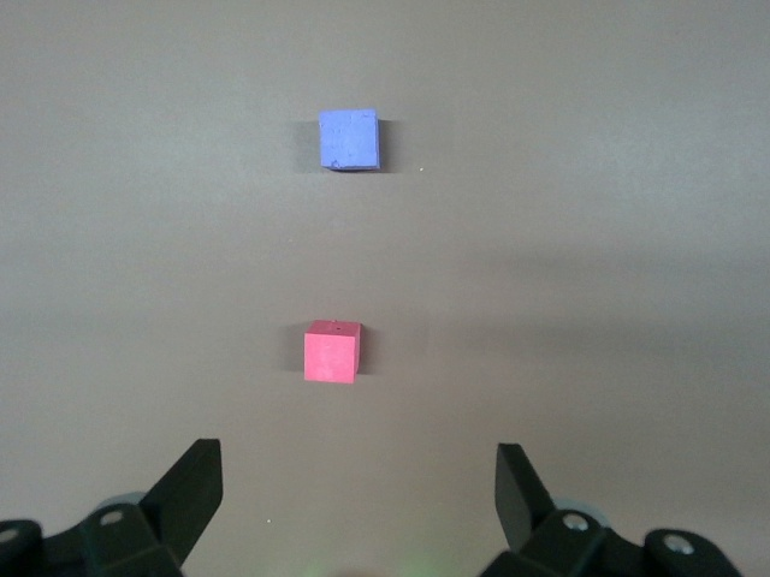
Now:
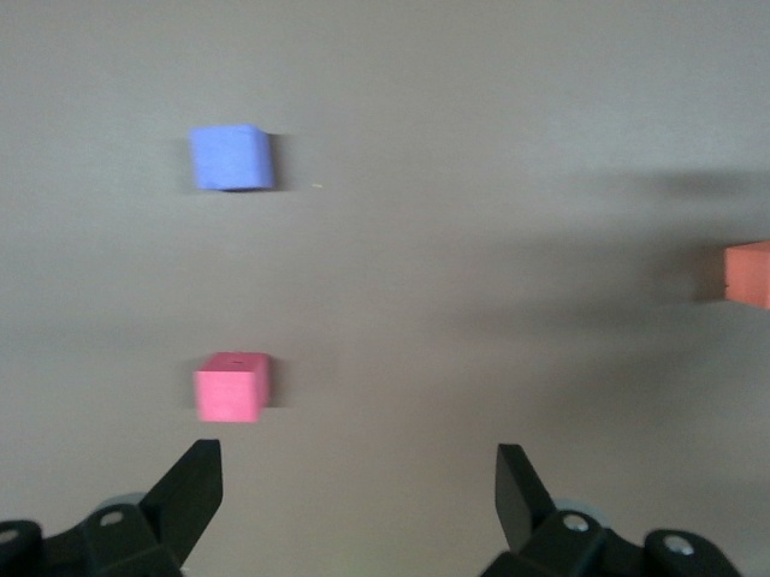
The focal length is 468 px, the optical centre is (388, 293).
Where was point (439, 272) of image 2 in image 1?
[528, 254]
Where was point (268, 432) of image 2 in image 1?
[357, 397]
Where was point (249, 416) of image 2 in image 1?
[348, 378]
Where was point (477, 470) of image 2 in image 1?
[550, 446]
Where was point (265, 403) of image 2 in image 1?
[359, 370]
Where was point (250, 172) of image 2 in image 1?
[369, 153]
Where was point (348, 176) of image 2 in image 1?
[450, 161]
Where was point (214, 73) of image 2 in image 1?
[335, 63]
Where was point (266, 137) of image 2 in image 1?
[379, 123]
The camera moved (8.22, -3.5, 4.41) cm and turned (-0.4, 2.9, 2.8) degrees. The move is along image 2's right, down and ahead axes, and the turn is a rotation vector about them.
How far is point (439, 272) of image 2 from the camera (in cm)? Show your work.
Match in image 1: (528, 254)
Lens distortion: small
Without the rotation = (528, 254) rotated by (0.4, -2.9, -2.8) degrees = (501, 245)
Parallax in x = 501 − 439 = 62 px
Pixels from centre = 501 − 388 = 113 px
Depth = (focal length × move right − pixels from centre × move ahead) ÷ parallax = (468 × 8.22 − 113 × 4.41) ÷ 62 = (3846.96 − 498.33) ÷ 62 = 3348.63 ÷ 62 = 54.0 cm
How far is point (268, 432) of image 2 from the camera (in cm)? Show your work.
Match in image 1: (357, 397)
Lens distortion: small
Without the rotation = (357, 397) rotated by (0.4, -2.9, -2.8) degrees = (338, 396)
Parallax in x = 338 − 268 = 70 px
Pixels from centre = 338 − 388 = -50 px
Depth = (focal length × move right − pixels from centre × move ahead) ÷ parallax = (468 × 8.22 − (-50) × 4.41) ÷ 70 = (3846.96 − (-220.5)) ÷ 70 = 4067.46 ÷ 70 = 58.1 cm
